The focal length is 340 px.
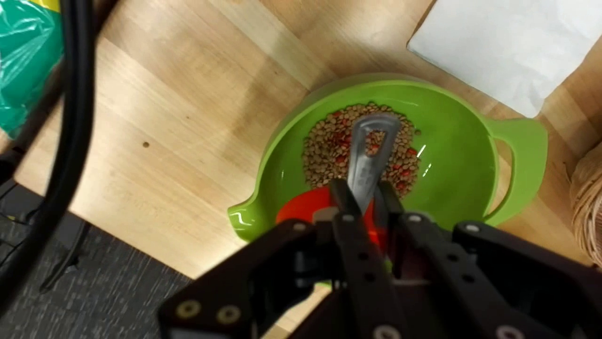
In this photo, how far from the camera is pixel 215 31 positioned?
0.286 meters

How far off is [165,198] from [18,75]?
16.1 centimetres

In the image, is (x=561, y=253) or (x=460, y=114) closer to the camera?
(x=460, y=114)

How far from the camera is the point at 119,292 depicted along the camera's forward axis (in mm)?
1447

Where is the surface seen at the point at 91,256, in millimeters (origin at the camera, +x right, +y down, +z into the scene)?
(-819, 336, 1346)

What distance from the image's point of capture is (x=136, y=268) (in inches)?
54.64

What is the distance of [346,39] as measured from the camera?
0.292 m

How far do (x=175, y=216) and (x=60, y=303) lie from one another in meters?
1.489

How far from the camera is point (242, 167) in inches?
13.70

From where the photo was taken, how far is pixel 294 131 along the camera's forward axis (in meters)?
0.314

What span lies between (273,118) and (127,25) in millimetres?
142

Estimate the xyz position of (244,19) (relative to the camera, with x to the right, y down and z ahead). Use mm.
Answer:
(-47, -123, 282)

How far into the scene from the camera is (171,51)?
11.51 inches

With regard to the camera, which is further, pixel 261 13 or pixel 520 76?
pixel 520 76

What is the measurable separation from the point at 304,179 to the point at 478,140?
0.520 feet

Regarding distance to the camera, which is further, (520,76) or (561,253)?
(561,253)

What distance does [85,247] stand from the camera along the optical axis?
132.7 cm

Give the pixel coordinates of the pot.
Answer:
(301, 205)

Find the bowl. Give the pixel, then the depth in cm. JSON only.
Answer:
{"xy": [452, 173], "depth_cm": 30.9}
